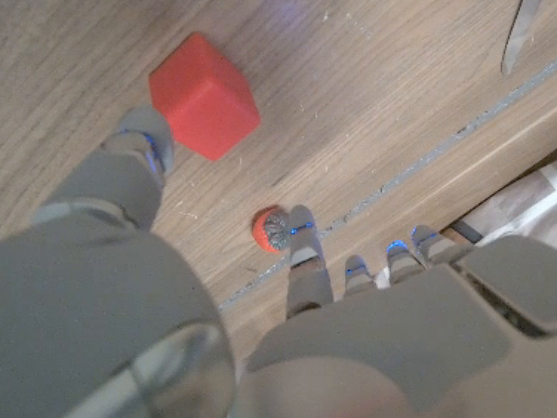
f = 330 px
- Find the distance between the block near column 203, row 94 and the camera. Reply in plain English.
- Approximately 0.181 m.
- Find the distance between the spot at pixel column 480, row 181 and the camera. Reply in plain English.
- Approximately 0.452 m.
- Find the distance between the spot at pixel column 228, row 135 and the camera. Reply in plain English.
- Approximately 0.205 m.
- Find the distance between the spot at pixel column 534, row 119 and the camera. Reply in plain English.
- Approximately 0.364 m.
- Find the distance between the spot at pixel column 40, row 157 and the camera. Reply in plain English.
- Approximately 0.238 m.
